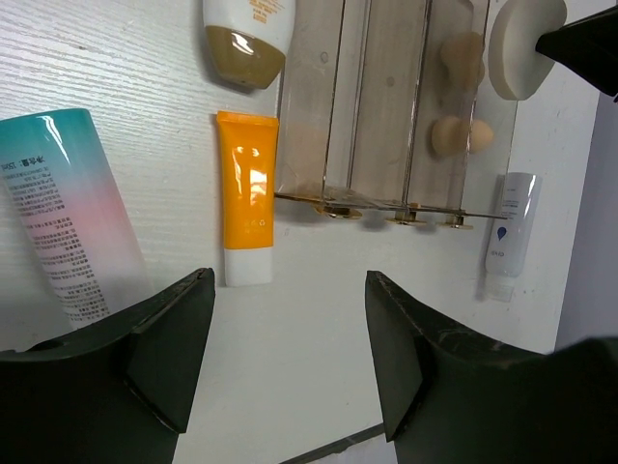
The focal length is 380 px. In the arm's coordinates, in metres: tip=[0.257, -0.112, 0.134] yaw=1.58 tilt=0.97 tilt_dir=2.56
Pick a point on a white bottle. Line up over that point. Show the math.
White bottle: at (507, 250)
Going straight down, the gripper lands at: (175, 242)
Offset right in the picture ≈ 0.397 m
Offset up in the picture ≈ -0.043 m
Picture right, in the arm's axes = (cos(yaw), sin(yaw)) = (cos(1.58), sin(1.58)) = (-0.009, 1.000)
Picture up, in the arm's axes = (-sin(yaw), cos(yaw)) = (-1.000, -0.009)
Move = offset right * picture right + offset up * picture up = 0.397 * (-0.009, 1.000) + (-0.043) * (-1.000, -0.009) = (0.039, 0.397) m
New position = tip + move = (0.257, -0.112) + (0.039, 0.397) = (0.296, 0.285) m
Length of the move = sqrt(0.039^2 + 0.397^2) = 0.399 m
Lined up already (within 0.02 m)? 0.399 >= 0.02, so no
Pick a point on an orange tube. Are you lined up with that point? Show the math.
Orange tube: at (247, 134)
Going straight down, the gripper lands at: (175, 242)
Offset right in the picture ≈ 0.047 m
Offset up in the picture ≈ 0.070 m
Picture right, in the arm's axes = (cos(yaw), sin(yaw)) = (cos(1.58), sin(1.58)) = (-0.009, 1.000)
Picture up, in the arm's axes = (-sin(yaw), cos(yaw)) = (-1.000, -0.009)
Move = offset right * picture right + offset up * picture up = 0.047 * (-0.009, 1.000) + 0.070 * (-1.000, -0.009) = (-0.070, 0.046) m
New position = tip + move = (0.257, -0.112) + (-0.070, 0.046) = (0.187, -0.066) m
Length of the move = sqrt((-0.070)^2 + 0.046^2) = 0.084 m
Lined up (within 0.02 m)? 0.084 >= 0.02, so no
